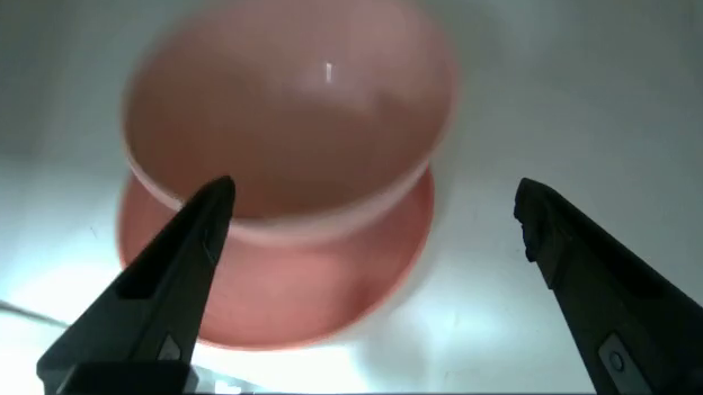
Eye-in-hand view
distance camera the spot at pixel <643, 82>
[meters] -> Maybe 0.191 meters.
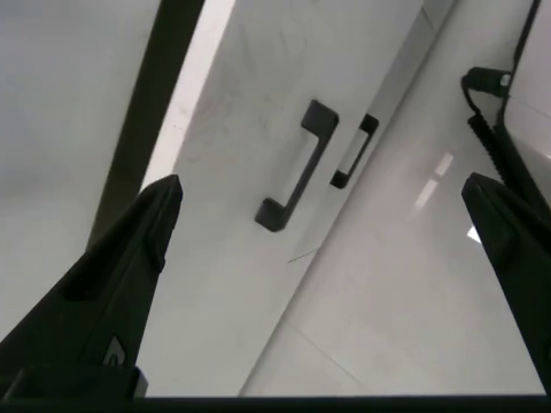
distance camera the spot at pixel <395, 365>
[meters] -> Maybe 0.674 meters.
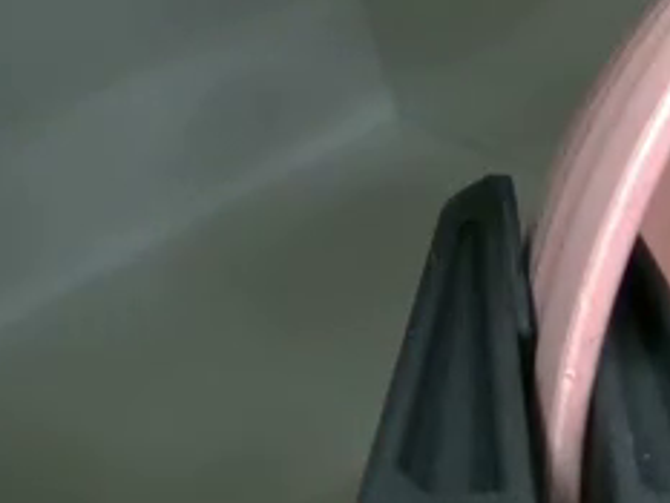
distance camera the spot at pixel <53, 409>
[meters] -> Maybe 0.491 meters.
